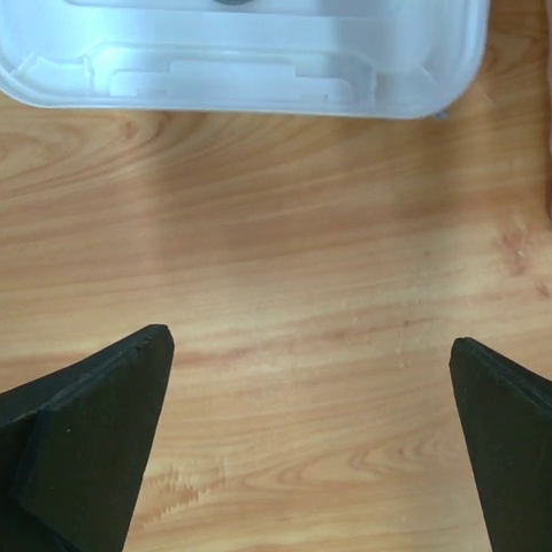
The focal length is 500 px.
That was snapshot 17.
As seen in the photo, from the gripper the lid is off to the right.
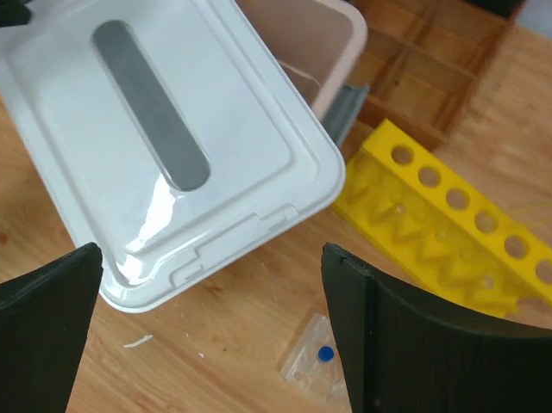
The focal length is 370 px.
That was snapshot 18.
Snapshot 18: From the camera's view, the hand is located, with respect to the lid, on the right.
